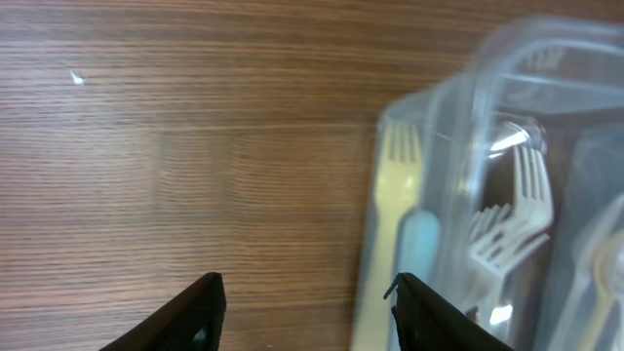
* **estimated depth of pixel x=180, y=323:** 6.6 cm
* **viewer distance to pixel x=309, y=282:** 19.4 cm
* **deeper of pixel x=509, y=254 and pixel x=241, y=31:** Pixel x=509, y=254
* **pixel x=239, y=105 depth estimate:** 17.5 cm
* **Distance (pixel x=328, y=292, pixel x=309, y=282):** 1.4 cm
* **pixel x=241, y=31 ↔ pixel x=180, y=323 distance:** 15.2 cm
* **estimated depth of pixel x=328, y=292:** 19.6 cm
